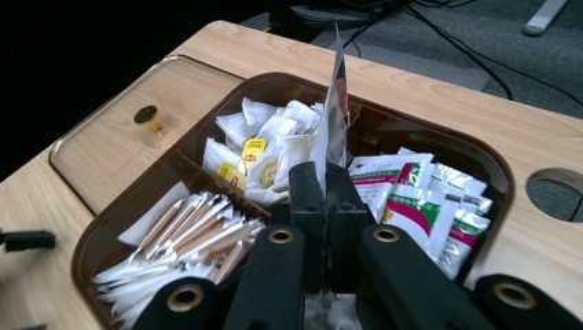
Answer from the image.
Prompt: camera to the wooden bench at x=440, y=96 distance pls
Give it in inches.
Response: 12.8in

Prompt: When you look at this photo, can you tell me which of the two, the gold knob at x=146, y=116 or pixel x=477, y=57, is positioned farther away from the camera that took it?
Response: pixel x=477, y=57

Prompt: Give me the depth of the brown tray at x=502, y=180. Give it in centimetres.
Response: 19.8cm

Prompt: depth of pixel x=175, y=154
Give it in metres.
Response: 0.280m

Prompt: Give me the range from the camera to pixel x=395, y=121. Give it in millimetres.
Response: 248mm

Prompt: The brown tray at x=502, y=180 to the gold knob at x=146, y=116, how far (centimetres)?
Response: 37.0cm

